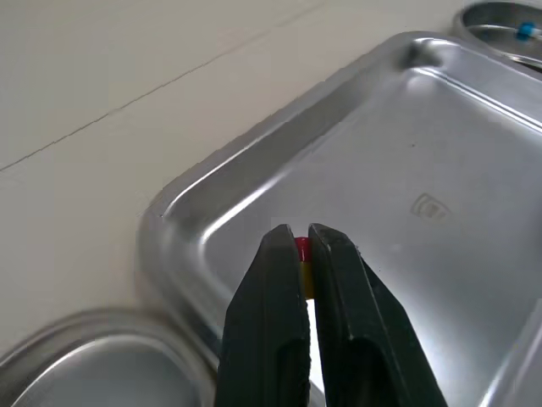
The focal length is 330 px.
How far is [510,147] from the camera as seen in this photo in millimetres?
240

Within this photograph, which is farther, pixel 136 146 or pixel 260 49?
pixel 260 49

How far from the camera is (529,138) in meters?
0.24

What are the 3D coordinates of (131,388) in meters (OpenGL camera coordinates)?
(-0.060, -0.079, -0.142)

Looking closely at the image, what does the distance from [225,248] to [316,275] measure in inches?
4.39

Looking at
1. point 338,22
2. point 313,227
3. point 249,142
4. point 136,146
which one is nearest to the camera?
point 313,227

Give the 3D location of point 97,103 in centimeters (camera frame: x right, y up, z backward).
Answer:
(-13.3, 7.7, -25.5)

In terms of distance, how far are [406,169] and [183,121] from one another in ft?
0.53

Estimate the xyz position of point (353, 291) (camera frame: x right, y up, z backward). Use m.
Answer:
(0.016, -0.017, -0.066)

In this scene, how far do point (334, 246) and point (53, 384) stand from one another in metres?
0.14

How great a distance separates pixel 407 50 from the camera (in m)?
0.27

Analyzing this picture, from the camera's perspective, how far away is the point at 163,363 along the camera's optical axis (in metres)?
0.15

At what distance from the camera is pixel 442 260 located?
0.19 meters

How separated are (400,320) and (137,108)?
246mm

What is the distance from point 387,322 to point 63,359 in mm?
149

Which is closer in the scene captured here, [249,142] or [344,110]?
[249,142]

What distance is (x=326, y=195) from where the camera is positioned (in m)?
0.21

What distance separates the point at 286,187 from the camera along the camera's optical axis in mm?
212

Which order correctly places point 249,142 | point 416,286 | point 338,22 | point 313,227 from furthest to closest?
1. point 338,22
2. point 249,142
3. point 416,286
4. point 313,227

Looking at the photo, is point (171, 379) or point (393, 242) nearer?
point (171, 379)

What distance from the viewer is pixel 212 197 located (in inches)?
7.48

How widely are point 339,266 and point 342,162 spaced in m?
0.16

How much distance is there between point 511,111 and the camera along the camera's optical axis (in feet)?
0.85
